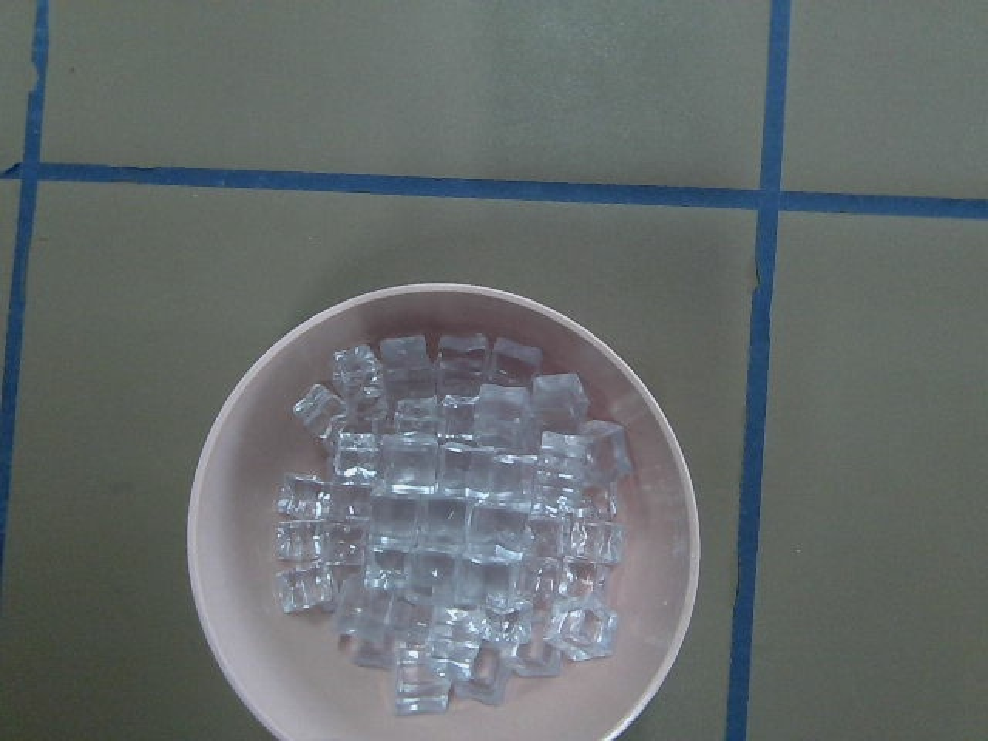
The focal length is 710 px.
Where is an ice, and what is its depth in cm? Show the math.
Location: (513, 363)
Endpoints: (491, 358), (538, 372)
Apparent size = √((538 − 491)² + (372 − 358)²) = 49 px
Physical size ≈ 2.3 cm
Distance = focal length × physical size ÷ apparent size = 710 × 2.3 ÷ 49 = 33.3 cm
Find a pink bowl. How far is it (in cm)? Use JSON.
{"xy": [283, 663], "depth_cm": 31.5}
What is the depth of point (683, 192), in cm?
37.1
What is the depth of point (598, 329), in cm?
37.3
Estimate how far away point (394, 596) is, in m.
0.328
